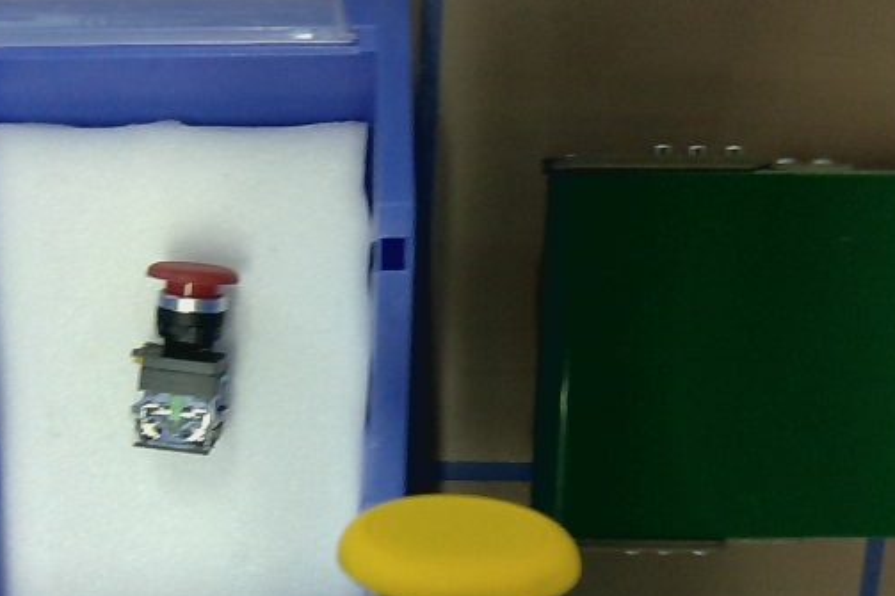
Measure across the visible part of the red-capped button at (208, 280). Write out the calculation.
Actual size ≈ 3.0 cm
Endpoints: (164, 280), (237, 280)
Size in pixels = 237 − 164 = 73 px
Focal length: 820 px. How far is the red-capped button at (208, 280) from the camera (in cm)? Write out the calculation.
Depth = focal length × actual size / size in pixels = 820 × 3.0 / 73 = 33.7 cm
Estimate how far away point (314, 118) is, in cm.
36.1
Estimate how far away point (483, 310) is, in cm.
40.1
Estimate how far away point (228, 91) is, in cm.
34.4
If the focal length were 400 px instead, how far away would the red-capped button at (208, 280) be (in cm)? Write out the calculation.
Depth = focal length × actual size / size in pixels = 400 × 3.0 / 73 = 16.4 cm
